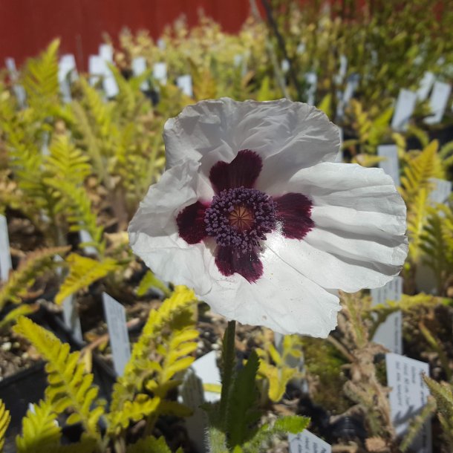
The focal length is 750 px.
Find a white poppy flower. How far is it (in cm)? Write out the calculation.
Position in the image: (267, 216)
Edge pixels: (165, 174), (399, 267)
Size in pixels = sqrt((399 - 165)**2 + (267 - 174)**2) = 252 px
True size ~ 10.5 cm
Depth = focal length * true size / size in pixels = 750 * 10.5 / 252 = 31.2 cm
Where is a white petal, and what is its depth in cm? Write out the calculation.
Position in the image: (253, 132)
Edge pixels: (164, 132), (338, 138)
Size in pixels = sqrt((338 - 164)**2 + (138 - 132)**2) = 174 px
True size ~ 7.0 cm
Depth = focal length * true size / size in pixels = 750 * 7.0 / 174 = 30.2 cm
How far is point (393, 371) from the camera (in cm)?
37.6
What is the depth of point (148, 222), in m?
0.291
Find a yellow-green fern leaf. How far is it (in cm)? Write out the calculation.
Position in the image: (65, 378)
Edge pixels: (24, 317), (99, 437)
Size in pixels = sqrt((99 - 24)**2 + (437 - 317)**2) = 142 px
True size ~ 6.7 cm
Depth = focal length * true size / size in pixels = 750 * 6.7 / 142 = 35.4 cm
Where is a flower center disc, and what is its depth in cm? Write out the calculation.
Position in the image: (240, 218)
Edge pixels: (205, 226), (275, 209)
Size in pixels = sqrt((275 - 205)**2 + (226 - 209)**2) = 72 px
True size ~ 3.2 cm
Depth = focal length * true size / size in pixels = 750 * 3.2 / 72 = 33.3 cm
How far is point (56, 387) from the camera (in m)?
0.353
